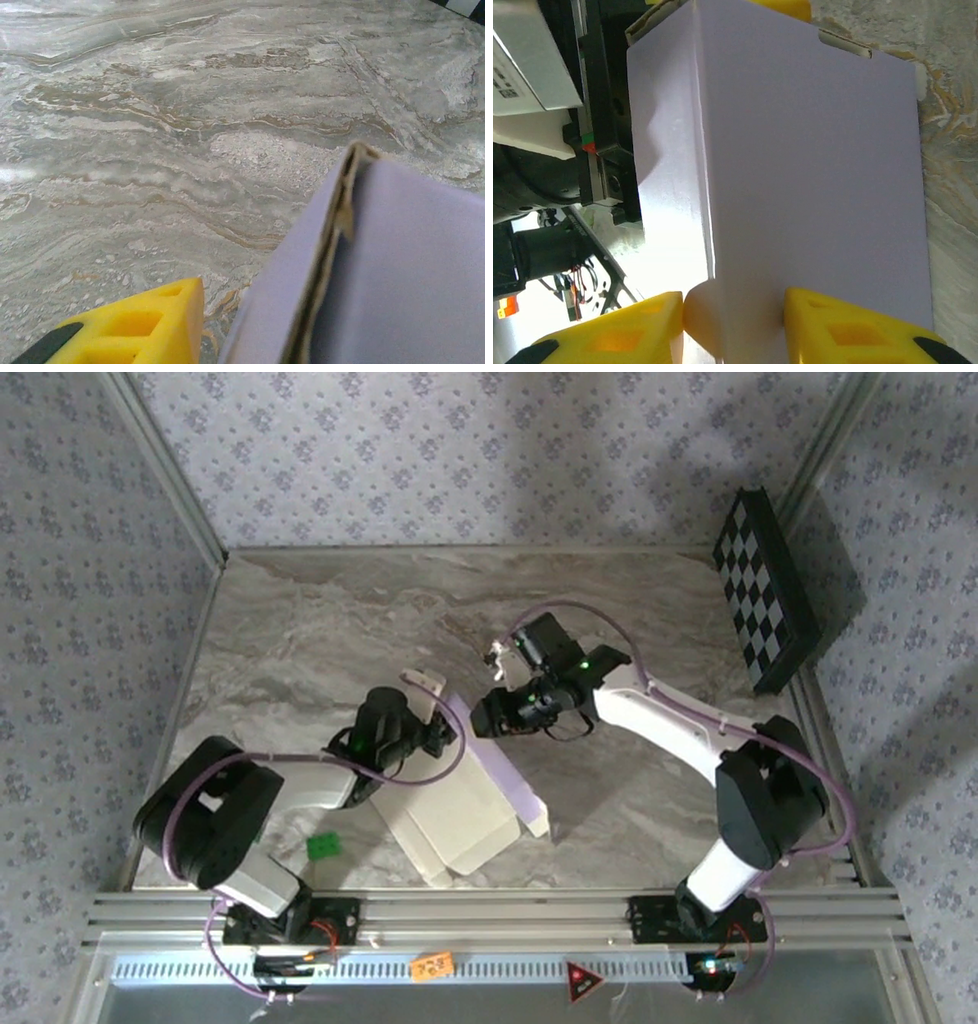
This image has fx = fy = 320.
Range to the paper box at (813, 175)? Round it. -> 4 inches
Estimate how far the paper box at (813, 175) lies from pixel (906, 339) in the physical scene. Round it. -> 2 inches
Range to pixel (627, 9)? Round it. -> 5 inches
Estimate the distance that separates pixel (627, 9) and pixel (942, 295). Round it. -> 8 inches
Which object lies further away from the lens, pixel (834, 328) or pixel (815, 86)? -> pixel (815, 86)
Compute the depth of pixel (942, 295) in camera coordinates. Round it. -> 7 inches
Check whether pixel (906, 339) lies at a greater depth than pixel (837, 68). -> no
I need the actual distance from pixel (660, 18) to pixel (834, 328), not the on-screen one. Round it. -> 4 inches
